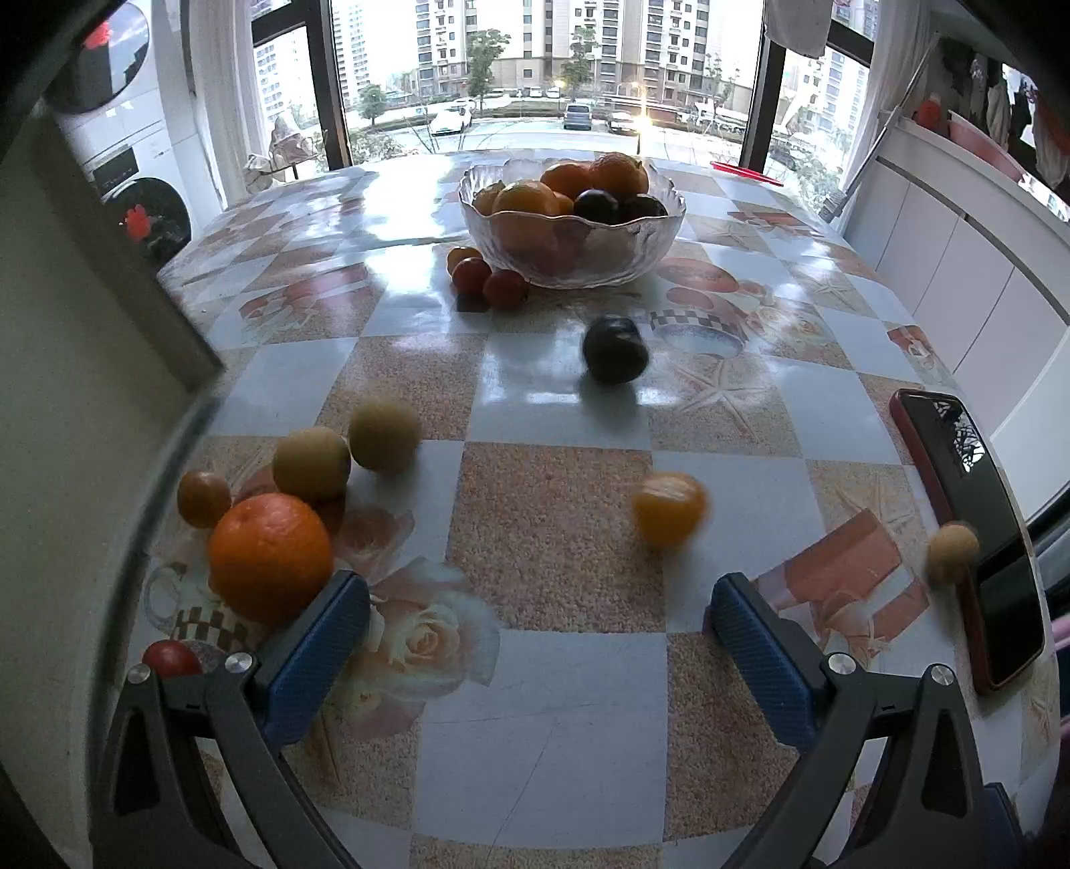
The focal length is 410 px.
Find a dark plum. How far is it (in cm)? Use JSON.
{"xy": [614, 348], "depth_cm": 14.9}
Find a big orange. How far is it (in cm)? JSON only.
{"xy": [270, 556], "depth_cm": 9.1}
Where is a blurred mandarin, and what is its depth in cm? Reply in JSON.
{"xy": [669, 507], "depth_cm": 11.3}
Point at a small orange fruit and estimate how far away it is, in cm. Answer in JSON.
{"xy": [203, 497], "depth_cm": 11.0}
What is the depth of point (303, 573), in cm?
9.6
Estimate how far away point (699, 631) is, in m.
0.106
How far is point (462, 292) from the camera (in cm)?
19.6
